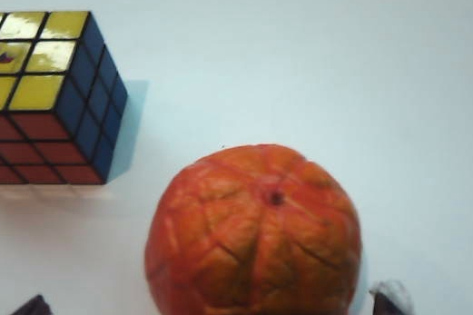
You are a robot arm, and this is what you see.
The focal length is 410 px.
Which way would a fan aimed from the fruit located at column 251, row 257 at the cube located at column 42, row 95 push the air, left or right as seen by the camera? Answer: left
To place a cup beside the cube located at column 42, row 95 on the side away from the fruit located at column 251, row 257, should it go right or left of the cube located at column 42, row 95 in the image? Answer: left
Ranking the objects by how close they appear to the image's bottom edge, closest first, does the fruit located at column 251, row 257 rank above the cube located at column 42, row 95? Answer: yes
